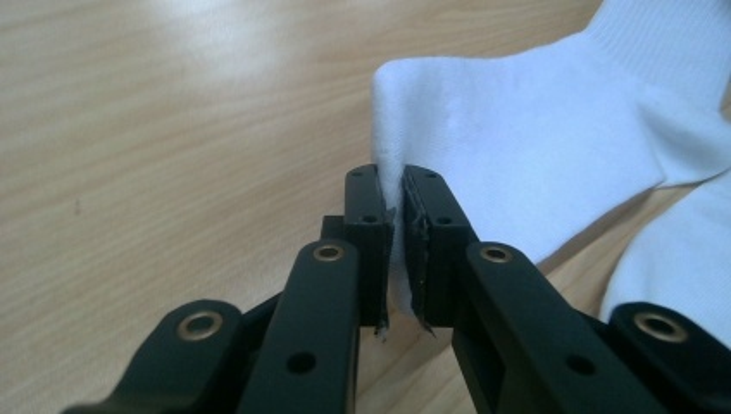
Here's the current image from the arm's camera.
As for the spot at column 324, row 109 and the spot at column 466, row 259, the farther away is the spot at column 324, row 109.
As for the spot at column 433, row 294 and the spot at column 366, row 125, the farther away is the spot at column 366, row 125.
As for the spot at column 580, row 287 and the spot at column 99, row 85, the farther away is the spot at column 99, row 85.
